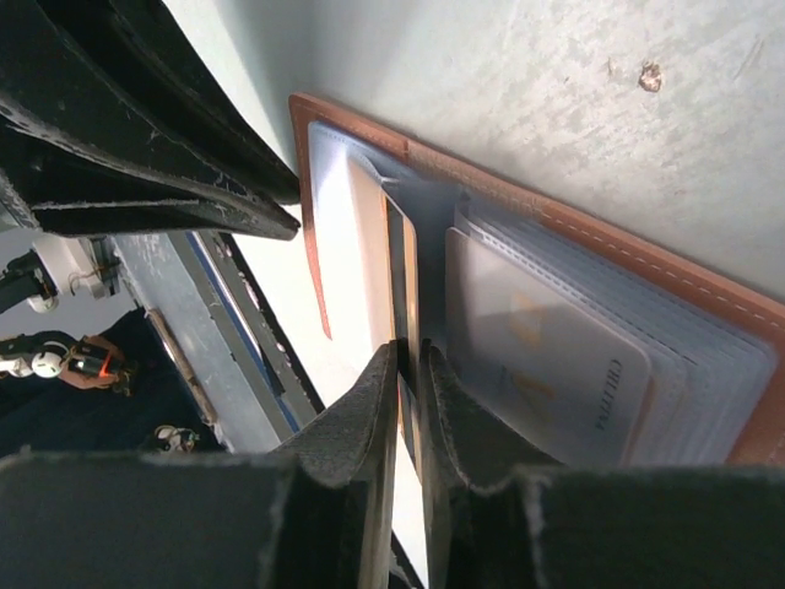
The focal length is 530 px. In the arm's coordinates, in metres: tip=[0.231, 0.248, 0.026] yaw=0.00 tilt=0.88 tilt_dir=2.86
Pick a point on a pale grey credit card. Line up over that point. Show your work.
Pale grey credit card: at (552, 368)
Spot straight below the gripper: (451, 328)
Error right in the image ≈ 0.044 m
Error up in the image ≈ 0.030 m, ignoring height (the point only appears below the landing spot because of the viewpoint)
Image right, in the arm's axes = (cos(yaw), sin(yaw)) = (cos(0.00), sin(0.00)) = (1.000, 0.000)
Image up, in the arm's axes = (-sin(yaw), cos(yaw)) = (0.000, 1.000)
Move = error right × image right + error up × image up = 0.044 × (1.000, 0.000) + 0.030 × (0.000, 1.000) = (0.044, 0.030) m
Goal = tip + move = (0.231, 0.248) + (0.044, 0.030) = (0.275, 0.278) m
Distance to move = √(0.044² + 0.030²) = 0.053 m
Lined up to begin with (within 0.02 m)? 0.053 ≥ 0.02, so no
